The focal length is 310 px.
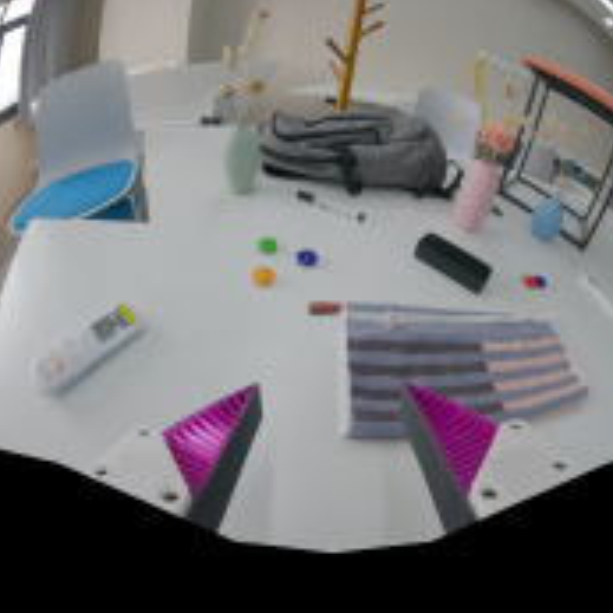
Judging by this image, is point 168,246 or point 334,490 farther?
point 168,246

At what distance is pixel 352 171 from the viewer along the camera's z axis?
587 mm

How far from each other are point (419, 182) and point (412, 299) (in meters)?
0.360

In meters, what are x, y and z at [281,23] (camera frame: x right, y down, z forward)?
(-0.270, -2.238, 1.685)

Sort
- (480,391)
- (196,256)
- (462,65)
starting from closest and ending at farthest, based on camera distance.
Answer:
(480,391), (196,256), (462,65)

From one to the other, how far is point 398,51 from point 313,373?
2.711 m

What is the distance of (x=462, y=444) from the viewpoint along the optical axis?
10.0cm

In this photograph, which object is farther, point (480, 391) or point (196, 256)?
point (196, 256)

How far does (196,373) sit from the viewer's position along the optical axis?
30.9 centimetres

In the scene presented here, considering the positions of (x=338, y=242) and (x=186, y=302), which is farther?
(x=338, y=242)

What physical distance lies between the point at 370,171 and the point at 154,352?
21.13 inches

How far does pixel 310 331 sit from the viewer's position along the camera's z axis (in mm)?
366

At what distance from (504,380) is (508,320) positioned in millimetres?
103

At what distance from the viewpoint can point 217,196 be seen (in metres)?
0.574

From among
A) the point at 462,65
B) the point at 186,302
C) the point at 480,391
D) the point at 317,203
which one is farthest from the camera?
the point at 462,65

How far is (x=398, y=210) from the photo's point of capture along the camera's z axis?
0.605 meters

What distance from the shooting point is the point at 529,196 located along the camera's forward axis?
813 mm

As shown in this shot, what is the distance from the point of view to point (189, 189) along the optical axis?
0.588m

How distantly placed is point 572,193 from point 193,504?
1.769m

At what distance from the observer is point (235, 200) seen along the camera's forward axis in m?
0.568

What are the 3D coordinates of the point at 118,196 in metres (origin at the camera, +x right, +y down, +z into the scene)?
(-0.482, -0.257, 0.639)

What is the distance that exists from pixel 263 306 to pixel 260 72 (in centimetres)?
132.0

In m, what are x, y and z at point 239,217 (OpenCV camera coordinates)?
(-0.121, -0.154, 0.526)
